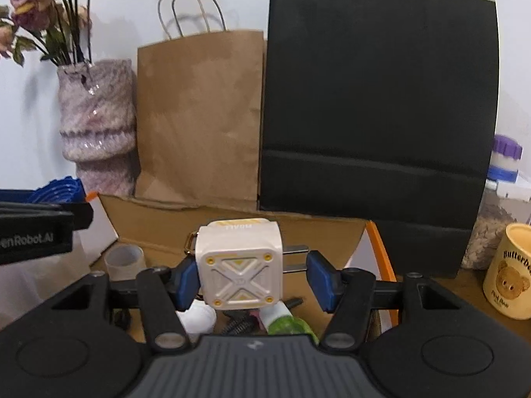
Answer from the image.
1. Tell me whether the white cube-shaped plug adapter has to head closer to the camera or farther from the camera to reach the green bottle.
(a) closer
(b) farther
b
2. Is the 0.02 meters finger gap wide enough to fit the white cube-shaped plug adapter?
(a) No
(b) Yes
a
